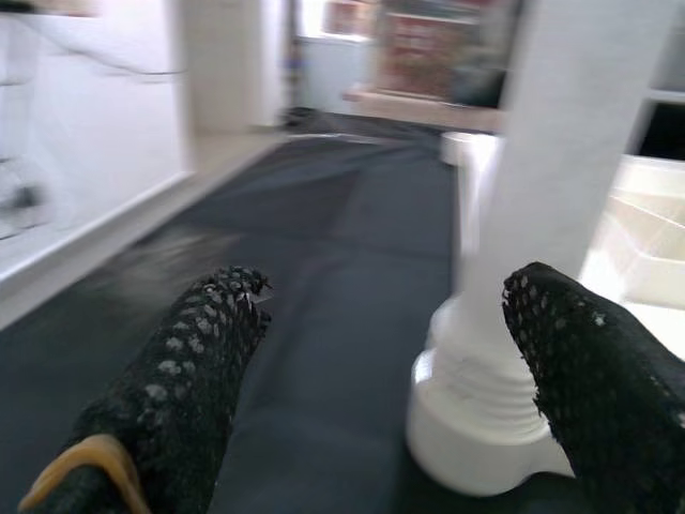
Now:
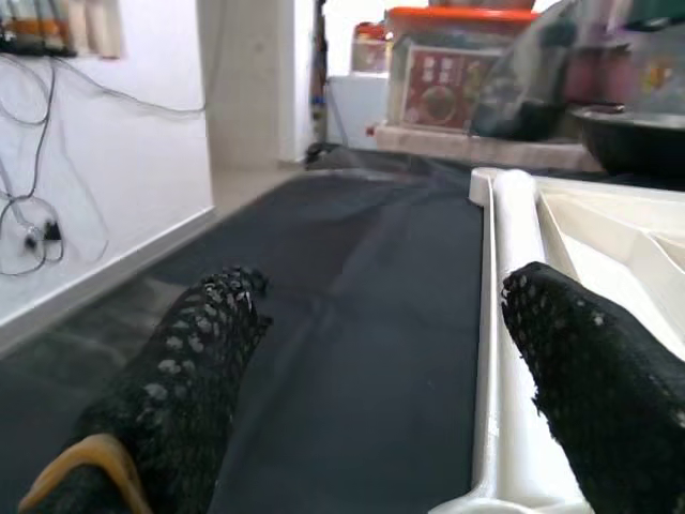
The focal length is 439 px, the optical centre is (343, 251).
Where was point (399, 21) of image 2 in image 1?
out of view
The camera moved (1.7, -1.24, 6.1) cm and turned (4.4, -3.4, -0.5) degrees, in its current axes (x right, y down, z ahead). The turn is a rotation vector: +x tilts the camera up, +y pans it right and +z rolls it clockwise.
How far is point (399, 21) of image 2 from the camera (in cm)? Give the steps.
Match in image 1: out of view, so can't triangulate
Estimated depth ~ 104.2 cm
